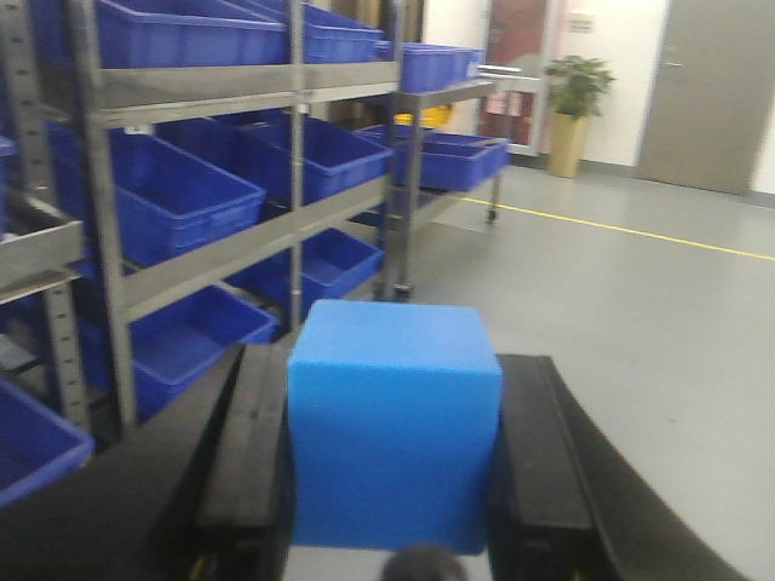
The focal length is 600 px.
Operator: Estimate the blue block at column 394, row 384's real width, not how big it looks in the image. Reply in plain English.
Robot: The physical width of the blue block at column 394, row 384 comes out to 1.3 inches.
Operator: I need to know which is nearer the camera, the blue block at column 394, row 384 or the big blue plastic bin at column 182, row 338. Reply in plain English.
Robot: Depth-wise, of the blue block at column 394, row 384 and the big blue plastic bin at column 182, row 338, the nearer is the blue block.
